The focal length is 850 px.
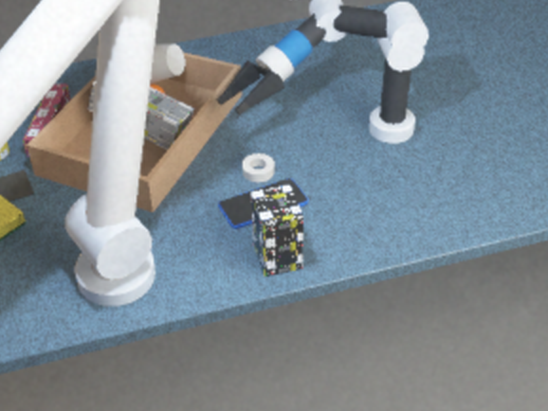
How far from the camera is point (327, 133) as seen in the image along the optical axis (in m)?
1.671

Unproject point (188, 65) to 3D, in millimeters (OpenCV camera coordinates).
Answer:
(-178, -293, 1754)

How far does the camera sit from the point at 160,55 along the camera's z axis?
1.641 metres

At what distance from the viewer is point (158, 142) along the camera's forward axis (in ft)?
5.286

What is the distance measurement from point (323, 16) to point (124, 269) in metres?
0.610

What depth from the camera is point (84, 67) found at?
1846 millimetres

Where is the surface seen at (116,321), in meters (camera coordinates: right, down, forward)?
(-0.249, 0.183, 1.337)

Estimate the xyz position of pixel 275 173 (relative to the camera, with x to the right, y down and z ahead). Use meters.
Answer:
(0.003, -0.061, 1.587)

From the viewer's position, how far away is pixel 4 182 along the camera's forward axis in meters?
1.570

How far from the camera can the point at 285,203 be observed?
134.9cm

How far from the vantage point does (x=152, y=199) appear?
1497 millimetres

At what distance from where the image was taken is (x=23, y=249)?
4.755 feet

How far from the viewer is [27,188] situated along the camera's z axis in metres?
1.558

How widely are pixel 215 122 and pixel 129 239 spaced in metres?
0.450

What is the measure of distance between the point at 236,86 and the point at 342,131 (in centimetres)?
23.3
